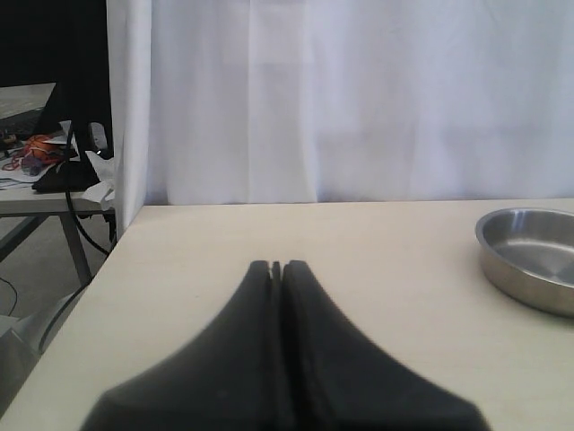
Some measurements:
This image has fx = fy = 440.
depth difference (the cluttered desk at (44, 166) farther than point (539, 222)): 0.41 m.
further back: the bowl at (529, 257) or point (178, 47): Point (178, 47).
point (485, 260) range from camera: 0.48 m.
point (372, 322) distance to camera: 0.43 m.
lens-to-point (299, 309) distance: 0.09 m.
